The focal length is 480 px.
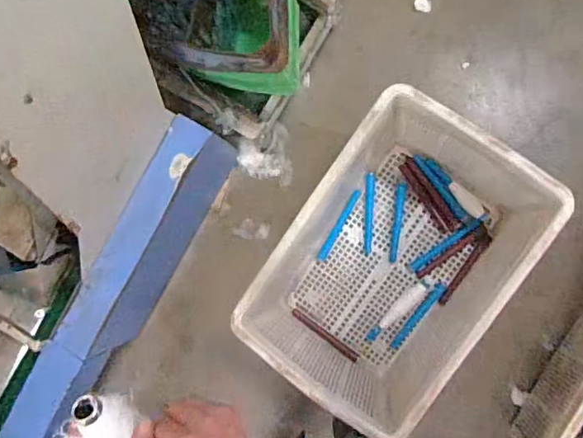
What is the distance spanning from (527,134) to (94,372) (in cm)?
116.0

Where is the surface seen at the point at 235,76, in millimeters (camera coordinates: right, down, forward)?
(-127, -326, 1121)

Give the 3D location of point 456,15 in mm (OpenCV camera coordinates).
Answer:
(400, -494, 1174)

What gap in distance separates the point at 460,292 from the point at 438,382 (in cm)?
30.9

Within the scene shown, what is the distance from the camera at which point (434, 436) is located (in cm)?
115.3

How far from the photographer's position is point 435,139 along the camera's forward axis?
3.883ft

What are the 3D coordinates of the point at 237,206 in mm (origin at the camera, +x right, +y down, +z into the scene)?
(-142, -32, 1271)

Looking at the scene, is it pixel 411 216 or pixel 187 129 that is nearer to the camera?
pixel 187 129

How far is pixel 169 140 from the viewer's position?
3.288ft

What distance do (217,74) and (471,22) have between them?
61.8 cm

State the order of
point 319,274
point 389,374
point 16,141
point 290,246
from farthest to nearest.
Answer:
point 319,274
point 389,374
point 290,246
point 16,141

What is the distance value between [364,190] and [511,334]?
0.520 metres

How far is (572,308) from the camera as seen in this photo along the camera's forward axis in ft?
3.581

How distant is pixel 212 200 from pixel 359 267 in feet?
1.383

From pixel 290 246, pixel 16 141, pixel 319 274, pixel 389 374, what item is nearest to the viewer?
pixel 16 141

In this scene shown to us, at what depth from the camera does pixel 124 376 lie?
1203mm

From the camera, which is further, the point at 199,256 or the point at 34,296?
the point at 199,256

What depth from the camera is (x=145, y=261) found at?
108.8 centimetres

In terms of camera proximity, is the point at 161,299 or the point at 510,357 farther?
the point at 161,299

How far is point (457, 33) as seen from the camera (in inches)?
46.28

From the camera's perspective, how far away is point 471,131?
901 millimetres

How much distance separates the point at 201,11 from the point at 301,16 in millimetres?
245

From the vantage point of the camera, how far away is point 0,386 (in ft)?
3.711
